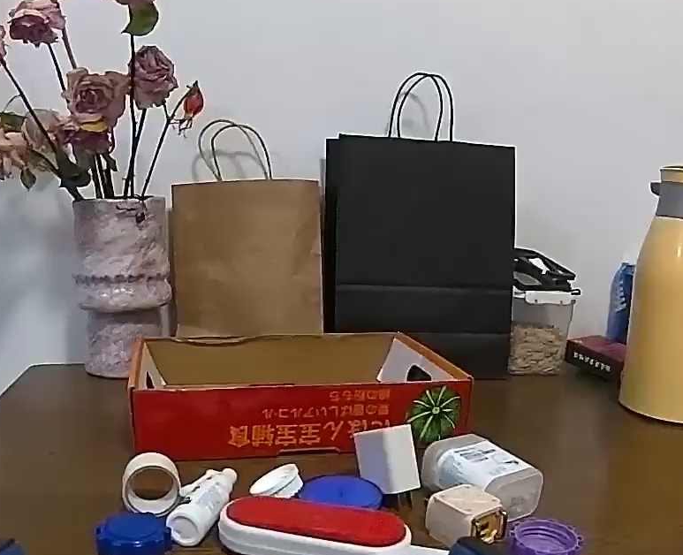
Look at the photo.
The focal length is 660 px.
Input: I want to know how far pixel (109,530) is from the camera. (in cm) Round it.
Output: 40 cm
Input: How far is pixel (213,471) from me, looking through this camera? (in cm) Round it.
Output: 51 cm
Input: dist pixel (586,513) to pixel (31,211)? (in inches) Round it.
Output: 33 in
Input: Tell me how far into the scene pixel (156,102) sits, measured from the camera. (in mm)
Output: 754 mm
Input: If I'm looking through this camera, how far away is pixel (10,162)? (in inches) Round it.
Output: 27 in
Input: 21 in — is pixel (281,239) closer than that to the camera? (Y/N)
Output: N
